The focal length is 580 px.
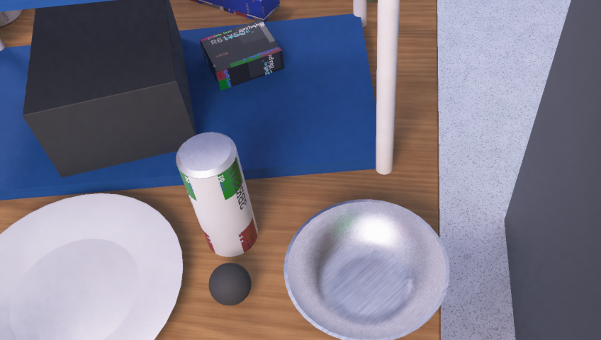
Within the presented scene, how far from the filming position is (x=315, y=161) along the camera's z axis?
0.636 m

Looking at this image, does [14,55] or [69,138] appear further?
[14,55]

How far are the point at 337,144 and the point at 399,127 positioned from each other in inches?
3.30

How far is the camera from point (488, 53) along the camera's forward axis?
1.828 meters

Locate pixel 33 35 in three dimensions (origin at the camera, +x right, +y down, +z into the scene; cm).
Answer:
(-30.6, -15.4, 66.7)

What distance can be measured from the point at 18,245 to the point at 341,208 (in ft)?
1.112

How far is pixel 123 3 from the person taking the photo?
27.30 inches

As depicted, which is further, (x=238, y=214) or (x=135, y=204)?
(x=135, y=204)

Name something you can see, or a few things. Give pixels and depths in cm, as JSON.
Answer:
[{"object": "bowl", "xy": [366, 270], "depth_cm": 55.9}, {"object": "ball", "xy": [229, 284], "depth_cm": 52.5}, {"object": "box", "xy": [107, 83], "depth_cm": 59.9}]

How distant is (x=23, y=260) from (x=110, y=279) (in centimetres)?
9.9

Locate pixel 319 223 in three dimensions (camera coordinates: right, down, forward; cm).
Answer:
(1.8, 5.2, 56.4)

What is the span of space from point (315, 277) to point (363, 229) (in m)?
0.068

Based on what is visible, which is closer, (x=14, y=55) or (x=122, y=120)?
(x=122, y=120)

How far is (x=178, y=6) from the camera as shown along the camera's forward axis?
2.908 ft

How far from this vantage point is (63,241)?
0.613 meters

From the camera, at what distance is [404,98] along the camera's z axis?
28.04 inches

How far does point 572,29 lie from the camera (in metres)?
0.935

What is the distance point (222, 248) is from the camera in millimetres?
571
